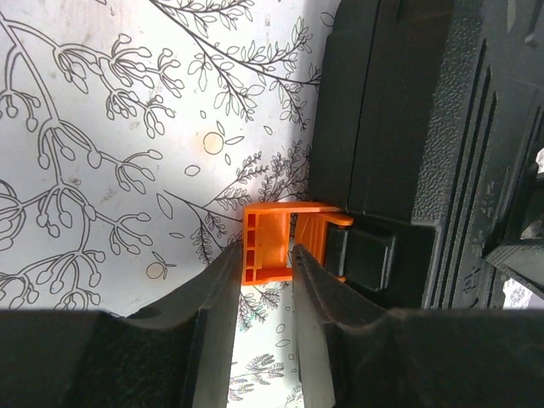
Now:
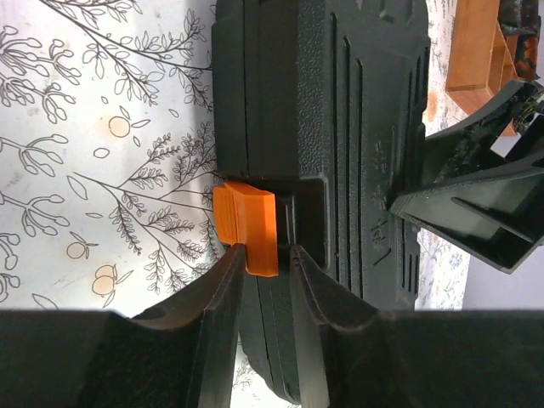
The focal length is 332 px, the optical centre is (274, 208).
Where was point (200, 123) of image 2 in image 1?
[292, 142]
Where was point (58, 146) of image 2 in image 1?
[152, 162]
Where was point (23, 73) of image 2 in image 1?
[130, 84]
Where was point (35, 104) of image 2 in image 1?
[137, 117]
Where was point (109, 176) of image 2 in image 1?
[196, 195]
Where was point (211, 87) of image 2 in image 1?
[311, 104]
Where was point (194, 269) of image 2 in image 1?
[263, 294]
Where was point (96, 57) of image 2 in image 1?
[201, 68]
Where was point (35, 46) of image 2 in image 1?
[145, 55]
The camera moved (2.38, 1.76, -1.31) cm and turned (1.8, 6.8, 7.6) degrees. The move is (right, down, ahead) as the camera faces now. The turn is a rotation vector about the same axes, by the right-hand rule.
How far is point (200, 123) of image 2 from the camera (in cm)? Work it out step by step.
Match in image 1: (292, 142)
Lens distortion: small
With the camera's turn undone = (292, 142) rotated by (-1.8, -6.8, -7.6) degrees = (244, 153)
Disparity in x = 244 − 200 = 44 px
Pixels from centre = 244 − 274 = -30 px
Depth = (focal length × move right − pixels from centre × move ahead) / disparity = (332 × 2.38 − (-30) × (-1.31)) / 44 = (790.16 − 39.3) / 44 = 750.86 / 44 = 17.1 cm
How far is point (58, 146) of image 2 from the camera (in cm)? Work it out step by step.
Match in image 1: (152, 162)
Lens distortion: small
With the camera's turn undone = (152, 162) rotated by (-1.8, -6.8, -7.6) degrees = (101, 190)
Disparity in y = 190 − 146 = 44 px
Pixels from centre = 190 − 208 = -18 px
Depth = (focal length × move down − pixels from centre × move ahead) / disparity = (332 × 1.76 − (-18) × (-1.31)) / 44 = (584.32 − 23.58) / 44 = 560.74 / 44 = 12.7 cm
